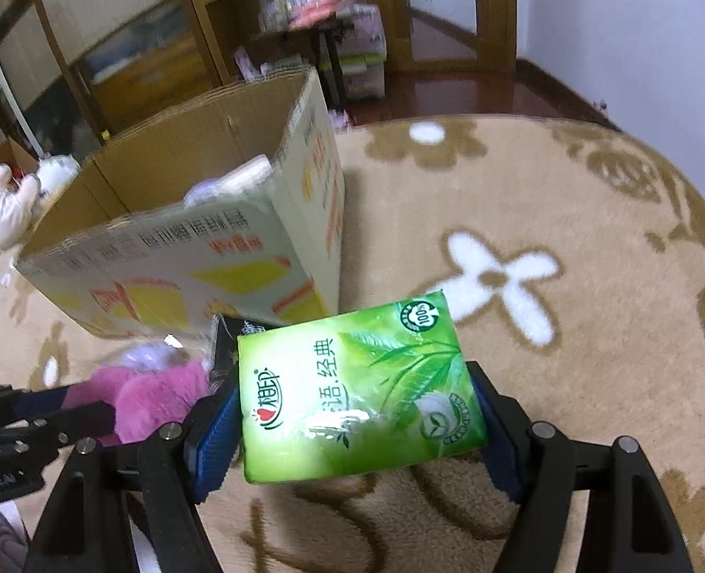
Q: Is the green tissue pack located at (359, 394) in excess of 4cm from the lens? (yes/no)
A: yes
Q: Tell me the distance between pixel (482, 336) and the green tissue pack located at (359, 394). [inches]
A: It's about 4.2in.
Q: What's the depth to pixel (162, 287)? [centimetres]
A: Roughly 15.7cm from the viewpoint.
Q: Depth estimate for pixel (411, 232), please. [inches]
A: The depth is 8.8in.
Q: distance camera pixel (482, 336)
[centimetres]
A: That's 16.8cm.
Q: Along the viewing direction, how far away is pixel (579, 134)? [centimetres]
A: 26.0cm.
